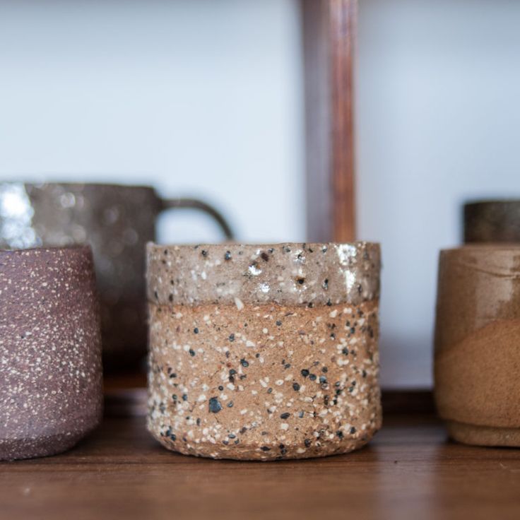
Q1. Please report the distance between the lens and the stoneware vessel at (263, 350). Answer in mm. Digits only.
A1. 365

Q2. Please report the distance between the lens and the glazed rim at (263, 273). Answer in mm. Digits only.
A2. 366

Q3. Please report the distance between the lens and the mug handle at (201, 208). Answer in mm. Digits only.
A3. 499

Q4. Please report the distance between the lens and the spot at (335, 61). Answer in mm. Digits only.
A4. 450

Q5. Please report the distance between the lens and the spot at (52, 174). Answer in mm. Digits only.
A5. 551

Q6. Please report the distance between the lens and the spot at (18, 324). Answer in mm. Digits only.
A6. 367

